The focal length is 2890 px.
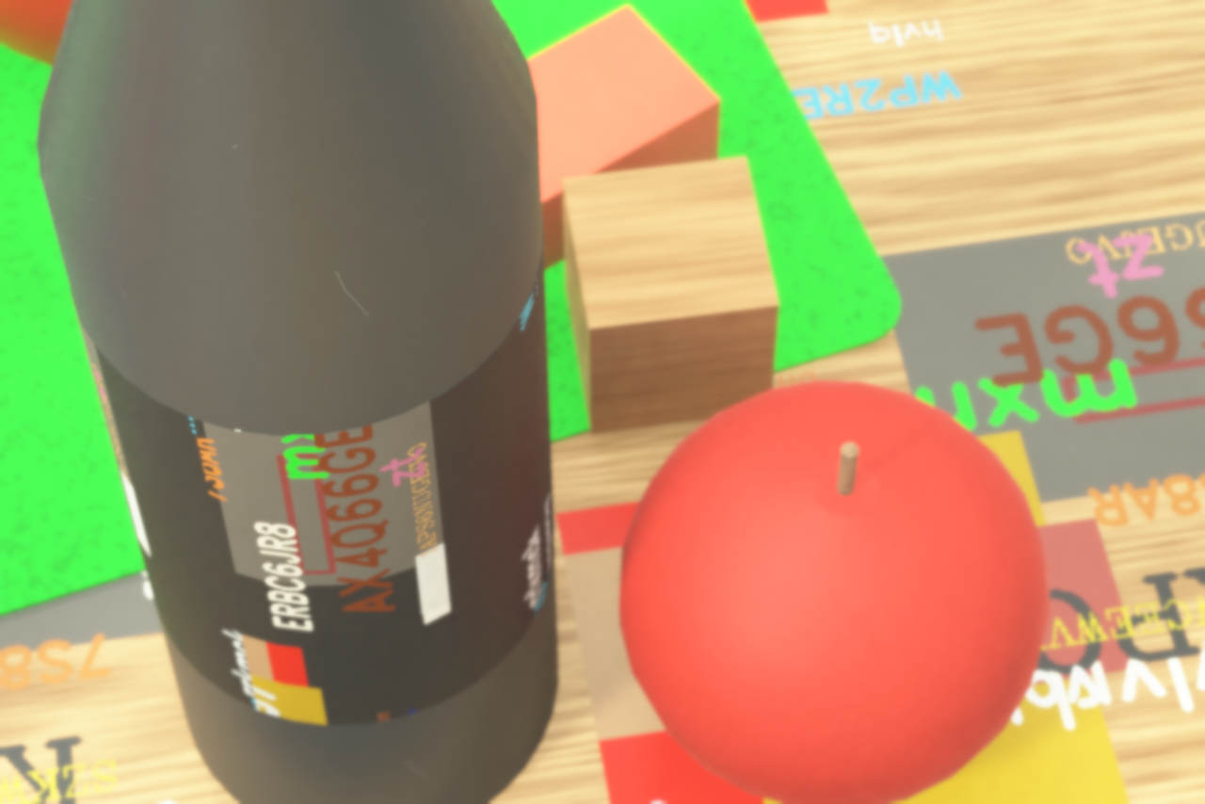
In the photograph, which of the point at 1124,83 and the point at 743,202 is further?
the point at 1124,83

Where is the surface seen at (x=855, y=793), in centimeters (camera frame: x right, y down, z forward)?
(3.7, 5.7, 41.8)

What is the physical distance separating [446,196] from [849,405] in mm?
110

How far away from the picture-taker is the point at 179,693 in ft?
1.465

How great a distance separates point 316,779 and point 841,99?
172 mm

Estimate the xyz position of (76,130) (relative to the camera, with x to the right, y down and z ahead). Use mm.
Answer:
(-60, -31, 329)

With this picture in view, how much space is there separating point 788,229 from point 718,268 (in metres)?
0.046

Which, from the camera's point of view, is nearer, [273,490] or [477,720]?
[273,490]

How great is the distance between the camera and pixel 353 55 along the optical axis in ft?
1.025

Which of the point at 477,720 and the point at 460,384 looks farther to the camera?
the point at 477,720

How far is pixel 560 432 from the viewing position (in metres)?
0.485

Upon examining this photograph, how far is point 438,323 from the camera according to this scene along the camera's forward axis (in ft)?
1.116

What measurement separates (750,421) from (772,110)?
0.381ft

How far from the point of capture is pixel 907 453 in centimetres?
41.5

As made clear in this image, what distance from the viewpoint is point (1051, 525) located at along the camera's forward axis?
47.6 centimetres

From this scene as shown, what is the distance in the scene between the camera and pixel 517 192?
340 millimetres

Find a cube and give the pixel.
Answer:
(668,293)

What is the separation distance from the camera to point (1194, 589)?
0.469 m
